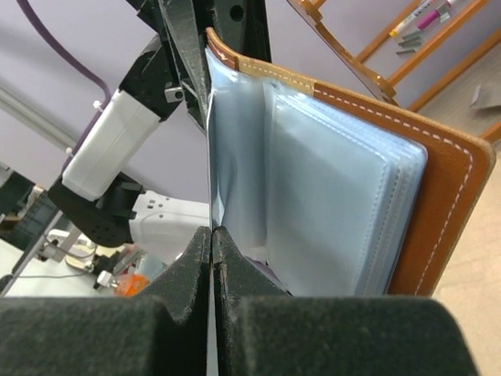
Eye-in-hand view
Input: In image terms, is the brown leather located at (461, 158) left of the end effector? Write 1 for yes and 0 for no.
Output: 0
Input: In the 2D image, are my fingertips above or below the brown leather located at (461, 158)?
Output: below
